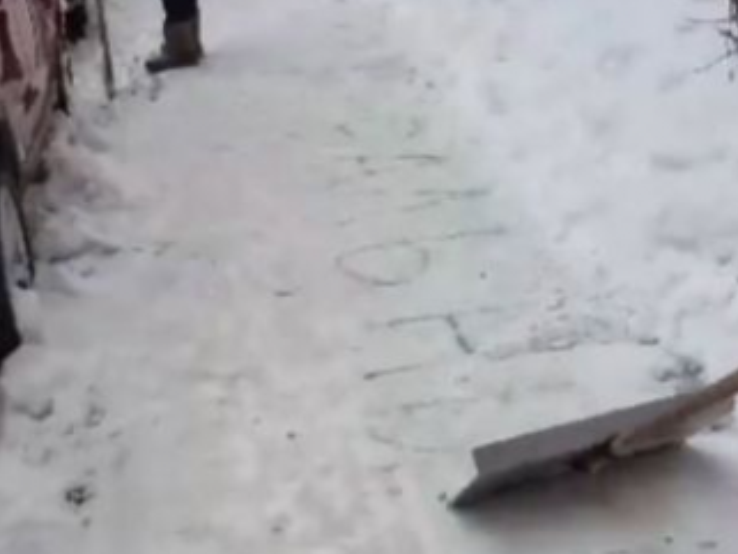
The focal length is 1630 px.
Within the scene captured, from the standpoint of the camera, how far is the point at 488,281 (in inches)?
218

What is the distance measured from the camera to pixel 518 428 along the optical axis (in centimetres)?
452

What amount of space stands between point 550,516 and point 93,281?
2.22 metres

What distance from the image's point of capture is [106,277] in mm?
5699

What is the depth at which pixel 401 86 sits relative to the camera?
317 inches

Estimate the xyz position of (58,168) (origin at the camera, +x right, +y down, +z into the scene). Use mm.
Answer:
(-1302, -453, 6868)

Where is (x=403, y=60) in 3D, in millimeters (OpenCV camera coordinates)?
(181, -1130, 8529)

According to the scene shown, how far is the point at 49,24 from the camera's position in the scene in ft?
23.0

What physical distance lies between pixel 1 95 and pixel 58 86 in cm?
234

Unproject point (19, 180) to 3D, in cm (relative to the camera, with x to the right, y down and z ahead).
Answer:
(-115, -32, 539)

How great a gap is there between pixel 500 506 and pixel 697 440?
1.97 feet

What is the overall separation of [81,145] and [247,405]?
113 inches

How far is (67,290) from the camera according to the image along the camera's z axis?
554cm

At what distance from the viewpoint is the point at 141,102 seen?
824 cm

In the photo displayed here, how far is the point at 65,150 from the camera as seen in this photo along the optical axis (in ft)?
23.3

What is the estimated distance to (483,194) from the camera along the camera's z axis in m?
6.38
